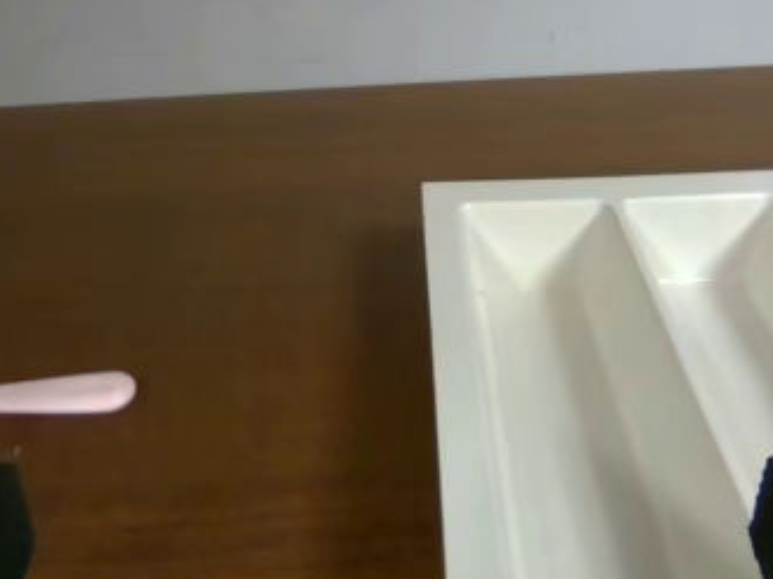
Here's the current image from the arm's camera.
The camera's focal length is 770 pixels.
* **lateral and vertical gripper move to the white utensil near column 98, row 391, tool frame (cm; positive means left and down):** [13.4, 14.4]
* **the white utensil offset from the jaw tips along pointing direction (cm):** 20.3
